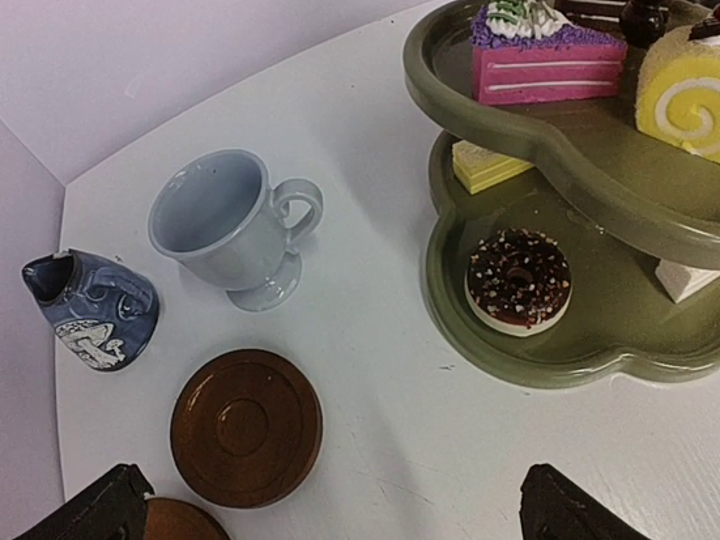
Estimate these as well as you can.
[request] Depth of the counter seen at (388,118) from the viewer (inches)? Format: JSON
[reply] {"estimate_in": 16.0}
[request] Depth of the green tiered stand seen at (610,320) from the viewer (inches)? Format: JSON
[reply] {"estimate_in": 10.0}
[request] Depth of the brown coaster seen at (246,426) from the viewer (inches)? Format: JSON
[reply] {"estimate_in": 10.8}
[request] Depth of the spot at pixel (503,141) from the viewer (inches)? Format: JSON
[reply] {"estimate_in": 6.5}
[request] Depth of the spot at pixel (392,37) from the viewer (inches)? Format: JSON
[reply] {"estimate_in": 19.0}
